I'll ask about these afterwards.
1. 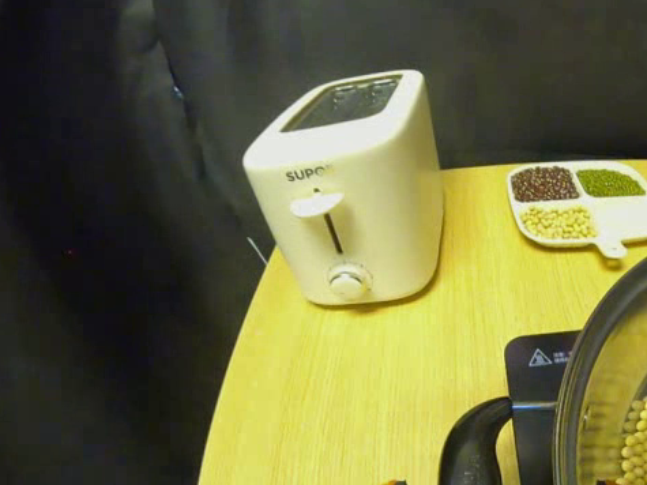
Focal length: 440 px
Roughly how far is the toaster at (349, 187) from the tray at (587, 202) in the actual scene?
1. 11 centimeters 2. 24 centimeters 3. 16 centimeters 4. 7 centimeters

2

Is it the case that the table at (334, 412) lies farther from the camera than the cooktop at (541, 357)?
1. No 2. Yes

2

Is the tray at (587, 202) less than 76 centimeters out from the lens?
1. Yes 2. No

1

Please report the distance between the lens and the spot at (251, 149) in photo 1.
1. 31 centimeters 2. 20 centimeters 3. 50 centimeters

1

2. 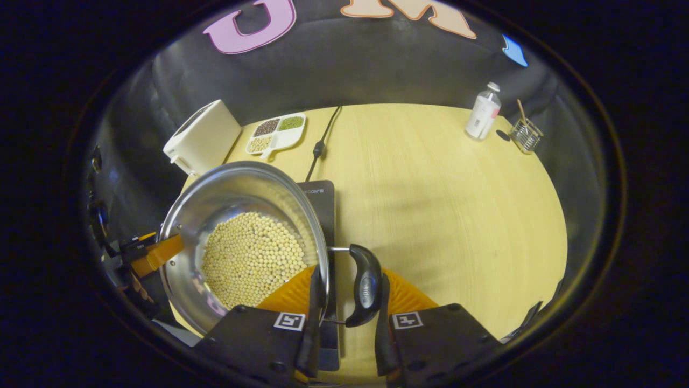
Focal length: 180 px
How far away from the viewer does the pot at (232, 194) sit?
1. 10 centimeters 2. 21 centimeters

2

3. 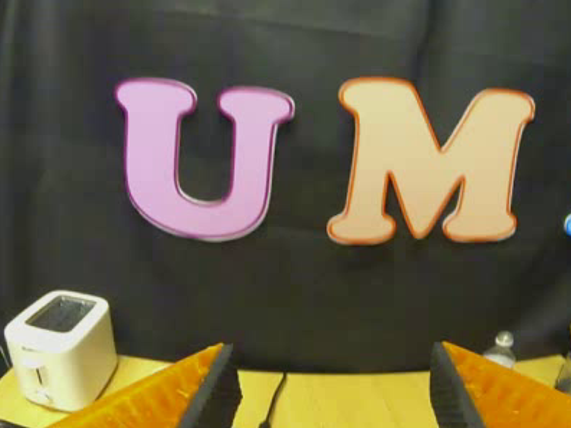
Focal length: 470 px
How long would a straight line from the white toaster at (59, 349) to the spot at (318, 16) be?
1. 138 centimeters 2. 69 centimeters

2

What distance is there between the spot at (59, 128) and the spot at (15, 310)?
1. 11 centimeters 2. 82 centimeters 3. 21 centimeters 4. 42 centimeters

4

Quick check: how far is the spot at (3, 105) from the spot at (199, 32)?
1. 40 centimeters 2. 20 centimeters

1

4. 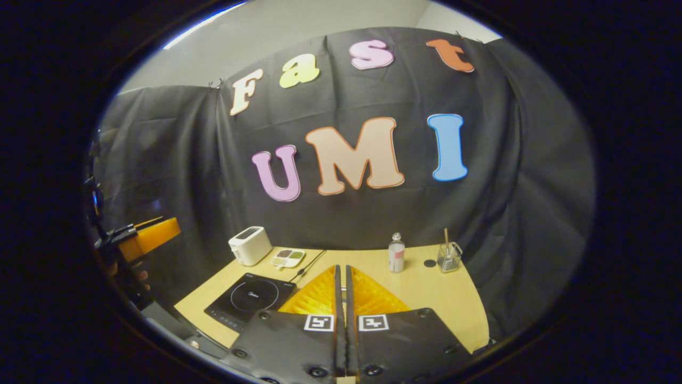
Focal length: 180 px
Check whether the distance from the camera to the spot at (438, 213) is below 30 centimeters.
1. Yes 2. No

2

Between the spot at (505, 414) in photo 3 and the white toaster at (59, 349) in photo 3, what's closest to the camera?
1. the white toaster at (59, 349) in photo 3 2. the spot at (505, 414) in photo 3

2

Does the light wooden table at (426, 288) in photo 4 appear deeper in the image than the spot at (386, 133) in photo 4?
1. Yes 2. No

2

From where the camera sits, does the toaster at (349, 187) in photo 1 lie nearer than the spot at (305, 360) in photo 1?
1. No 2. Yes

2

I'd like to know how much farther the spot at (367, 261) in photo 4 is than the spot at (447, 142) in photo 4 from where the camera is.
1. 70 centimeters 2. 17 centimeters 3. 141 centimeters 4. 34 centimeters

2

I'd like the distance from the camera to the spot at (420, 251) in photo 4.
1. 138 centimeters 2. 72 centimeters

2

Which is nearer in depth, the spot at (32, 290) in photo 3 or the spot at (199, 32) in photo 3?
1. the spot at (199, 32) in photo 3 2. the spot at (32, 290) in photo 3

1

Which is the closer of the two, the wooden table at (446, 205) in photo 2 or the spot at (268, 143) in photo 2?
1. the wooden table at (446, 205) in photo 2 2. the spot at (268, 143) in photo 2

1

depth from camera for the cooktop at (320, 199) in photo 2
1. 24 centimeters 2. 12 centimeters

1

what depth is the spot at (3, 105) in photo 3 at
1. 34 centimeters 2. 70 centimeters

2

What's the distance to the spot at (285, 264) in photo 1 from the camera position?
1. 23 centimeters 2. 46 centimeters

2

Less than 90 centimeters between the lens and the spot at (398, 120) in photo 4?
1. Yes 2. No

1

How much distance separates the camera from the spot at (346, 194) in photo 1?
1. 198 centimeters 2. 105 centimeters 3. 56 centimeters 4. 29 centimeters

4

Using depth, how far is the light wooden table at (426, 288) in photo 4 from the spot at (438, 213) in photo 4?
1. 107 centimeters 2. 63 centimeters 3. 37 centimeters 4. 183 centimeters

3

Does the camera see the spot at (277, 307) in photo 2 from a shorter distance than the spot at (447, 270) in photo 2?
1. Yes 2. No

1

